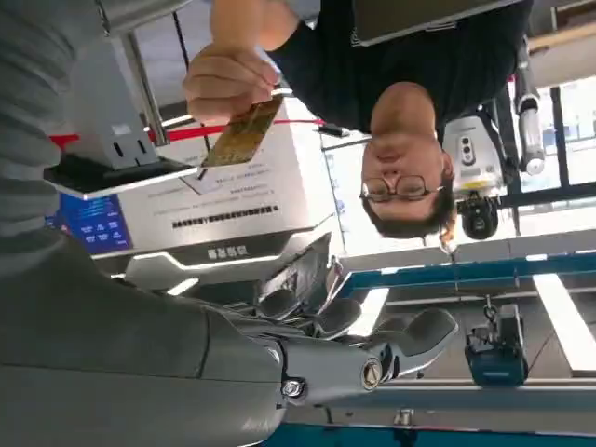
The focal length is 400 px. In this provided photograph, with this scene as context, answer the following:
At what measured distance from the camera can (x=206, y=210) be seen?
595.5 cm

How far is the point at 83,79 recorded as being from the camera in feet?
4.223

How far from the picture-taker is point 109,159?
1313 mm

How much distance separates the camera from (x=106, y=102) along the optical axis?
1.341 metres
